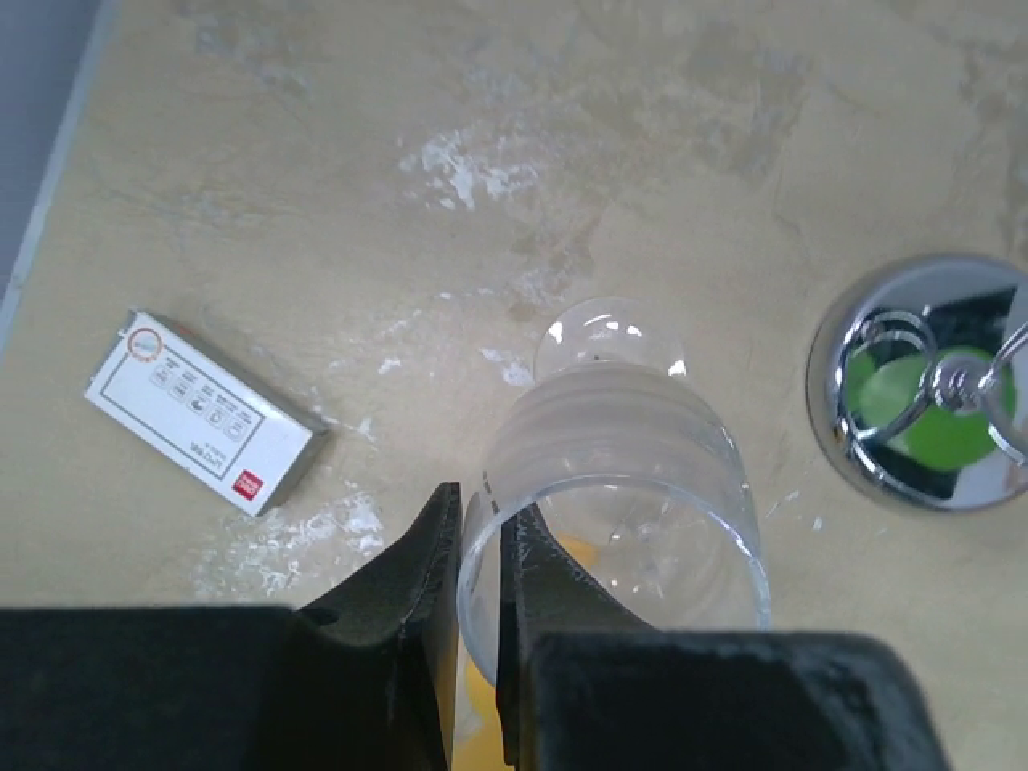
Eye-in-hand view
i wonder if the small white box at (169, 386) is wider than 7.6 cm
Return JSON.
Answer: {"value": false}
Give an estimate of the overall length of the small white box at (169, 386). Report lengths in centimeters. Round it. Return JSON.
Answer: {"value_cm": 12}
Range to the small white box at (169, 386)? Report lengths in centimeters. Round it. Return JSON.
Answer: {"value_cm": 32}
